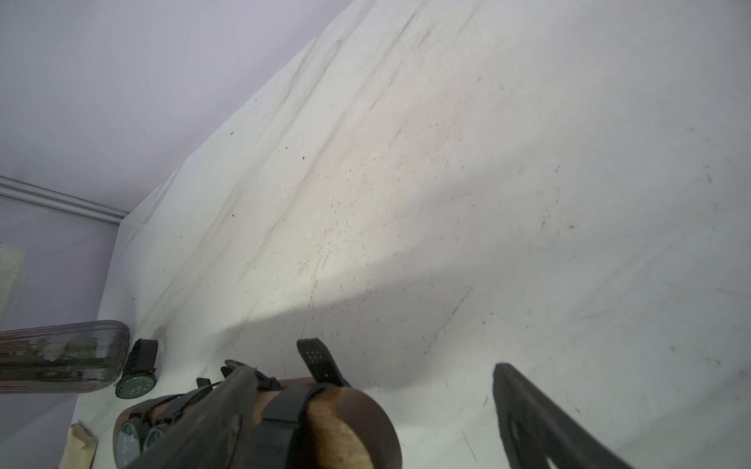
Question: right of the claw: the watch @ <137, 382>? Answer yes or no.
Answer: no

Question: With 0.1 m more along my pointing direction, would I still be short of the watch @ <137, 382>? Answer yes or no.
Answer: yes

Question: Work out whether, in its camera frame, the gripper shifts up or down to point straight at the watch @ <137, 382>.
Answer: Looks like down.

